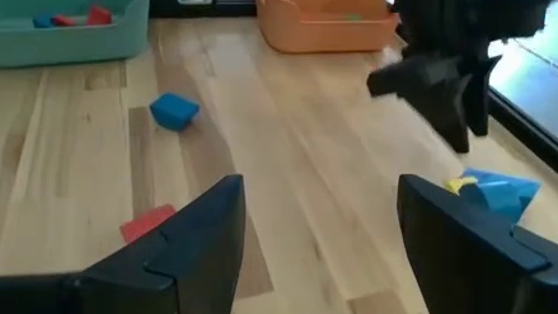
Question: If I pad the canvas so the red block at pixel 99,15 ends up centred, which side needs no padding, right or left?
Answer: right

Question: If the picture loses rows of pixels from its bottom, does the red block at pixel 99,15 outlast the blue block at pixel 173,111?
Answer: yes

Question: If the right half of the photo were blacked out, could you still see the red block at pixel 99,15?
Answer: yes

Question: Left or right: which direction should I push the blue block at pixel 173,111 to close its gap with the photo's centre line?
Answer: right

